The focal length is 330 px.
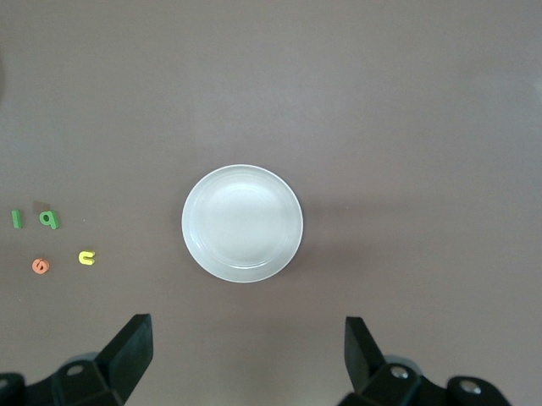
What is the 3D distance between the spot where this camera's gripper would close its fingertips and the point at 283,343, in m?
0.47

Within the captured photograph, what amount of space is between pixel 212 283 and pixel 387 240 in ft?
1.03

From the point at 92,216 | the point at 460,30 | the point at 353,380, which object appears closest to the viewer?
the point at 353,380

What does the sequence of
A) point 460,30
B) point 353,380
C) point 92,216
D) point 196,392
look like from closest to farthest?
point 353,380, point 460,30, point 92,216, point 196,392

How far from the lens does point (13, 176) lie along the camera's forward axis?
557 millimetres

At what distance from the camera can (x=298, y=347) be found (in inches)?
23.39

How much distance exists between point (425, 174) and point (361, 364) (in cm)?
48.5

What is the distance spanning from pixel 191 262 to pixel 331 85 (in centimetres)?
37.8

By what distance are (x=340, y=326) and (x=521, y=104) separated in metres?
0.47

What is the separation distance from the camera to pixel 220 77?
1.713ft

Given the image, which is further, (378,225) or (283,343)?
(283,343)

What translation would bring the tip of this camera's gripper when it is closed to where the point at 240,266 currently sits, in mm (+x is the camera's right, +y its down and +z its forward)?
(-46, 46, 398)

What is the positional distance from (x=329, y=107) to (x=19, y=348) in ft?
2.34

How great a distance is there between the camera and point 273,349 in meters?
0.60

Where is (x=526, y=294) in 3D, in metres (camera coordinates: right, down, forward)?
(0.442, 0.158, 0.566)

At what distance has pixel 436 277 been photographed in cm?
56.6

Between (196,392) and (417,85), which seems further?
(196,392)

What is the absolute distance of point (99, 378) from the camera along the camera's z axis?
0.11m

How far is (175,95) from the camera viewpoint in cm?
52.8

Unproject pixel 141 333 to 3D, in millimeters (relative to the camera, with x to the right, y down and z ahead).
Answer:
(-56, 55, 138)

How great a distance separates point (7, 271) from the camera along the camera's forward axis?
0.59 meters

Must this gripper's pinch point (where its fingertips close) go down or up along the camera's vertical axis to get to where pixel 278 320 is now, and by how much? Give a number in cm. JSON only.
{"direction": "down", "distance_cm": 14.8}

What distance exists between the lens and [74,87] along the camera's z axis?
530 millimetres

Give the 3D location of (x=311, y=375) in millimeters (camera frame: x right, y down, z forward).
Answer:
(70, 316, 602)

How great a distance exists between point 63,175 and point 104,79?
17.8 cm

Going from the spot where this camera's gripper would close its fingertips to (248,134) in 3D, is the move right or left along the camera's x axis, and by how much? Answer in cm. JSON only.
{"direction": "left", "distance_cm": 2.9}
